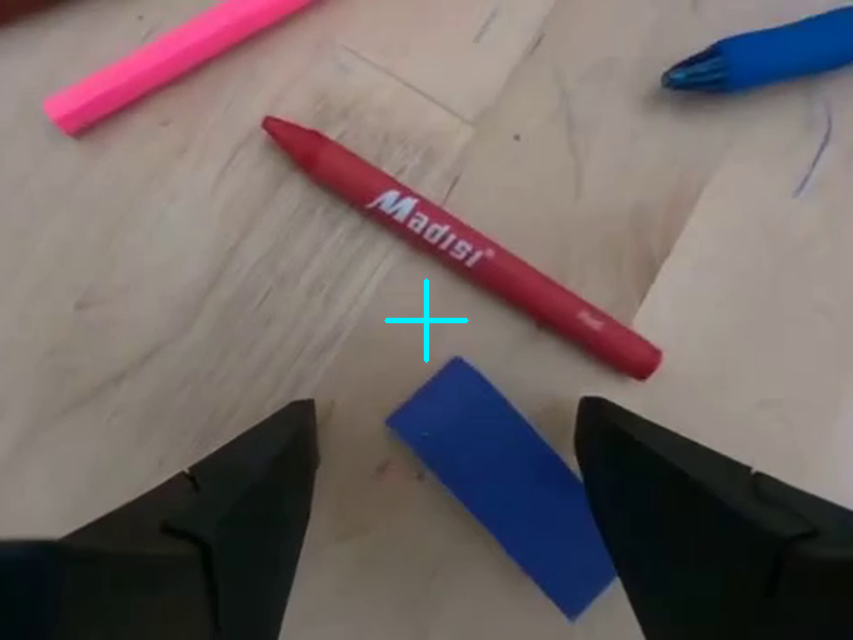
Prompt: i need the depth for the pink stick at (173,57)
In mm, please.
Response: approx. 106 mm

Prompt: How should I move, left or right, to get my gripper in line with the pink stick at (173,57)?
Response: left

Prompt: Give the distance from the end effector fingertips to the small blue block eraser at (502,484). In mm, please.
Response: approx. 15 mm

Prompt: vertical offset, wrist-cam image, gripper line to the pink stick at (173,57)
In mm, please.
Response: up by 65 mm

